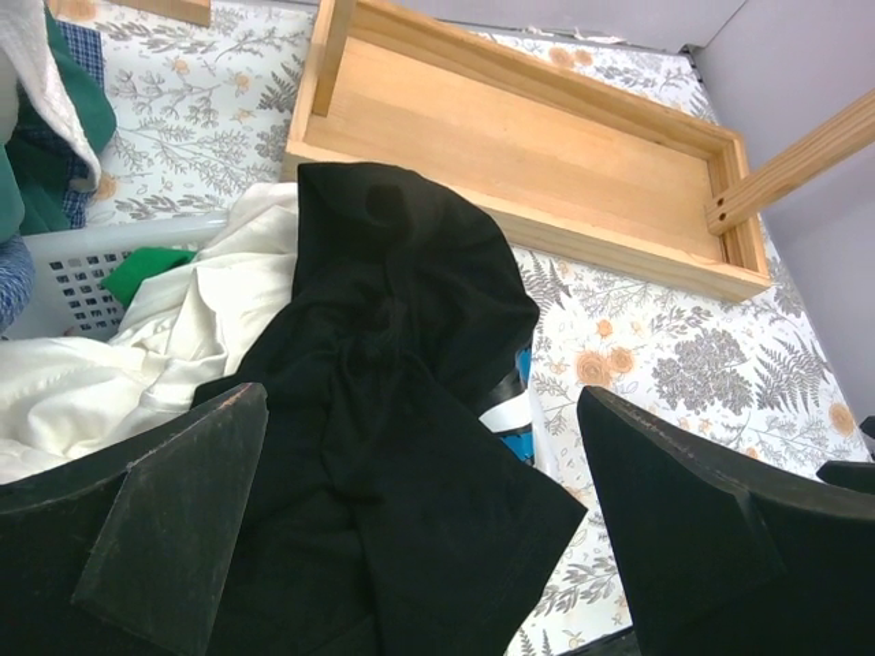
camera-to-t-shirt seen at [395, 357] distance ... 31 cm
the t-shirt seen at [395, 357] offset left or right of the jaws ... left 2 cm
